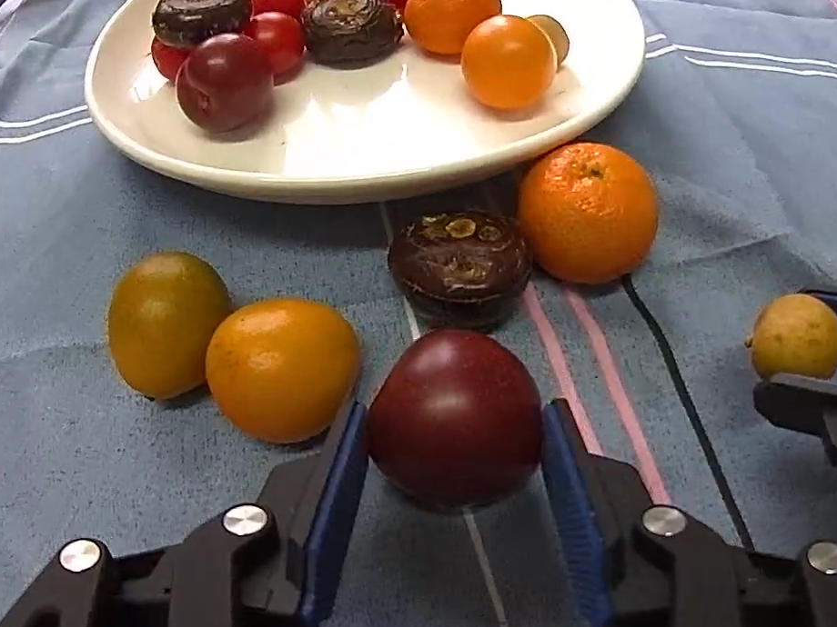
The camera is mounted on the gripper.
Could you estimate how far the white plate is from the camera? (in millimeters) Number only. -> 215
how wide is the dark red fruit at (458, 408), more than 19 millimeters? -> Yes.
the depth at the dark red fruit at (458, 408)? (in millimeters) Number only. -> 113
